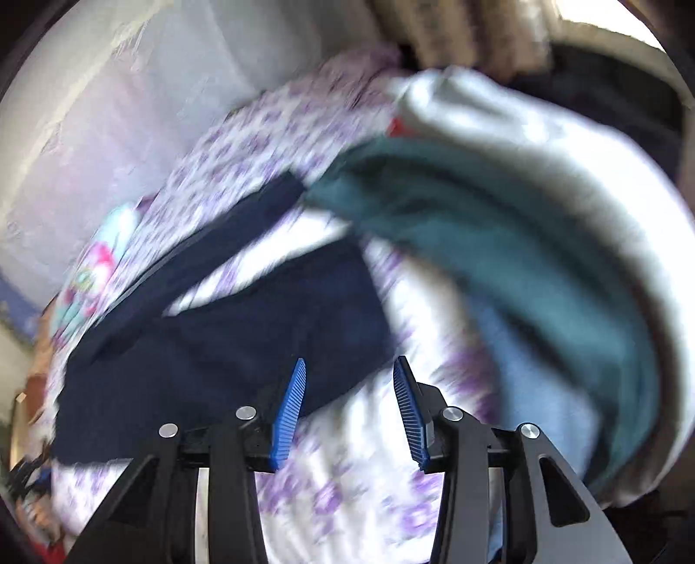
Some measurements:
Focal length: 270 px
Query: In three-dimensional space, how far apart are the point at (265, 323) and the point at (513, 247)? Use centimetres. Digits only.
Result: 20.2
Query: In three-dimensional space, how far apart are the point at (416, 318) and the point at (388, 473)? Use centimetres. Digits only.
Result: 9.8
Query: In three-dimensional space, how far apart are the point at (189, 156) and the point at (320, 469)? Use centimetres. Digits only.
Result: 85.7
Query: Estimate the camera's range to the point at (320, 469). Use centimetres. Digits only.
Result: 13.4
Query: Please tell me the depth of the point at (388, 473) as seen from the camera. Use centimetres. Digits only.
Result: 12.2
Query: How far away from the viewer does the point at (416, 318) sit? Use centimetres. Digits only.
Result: 17.0
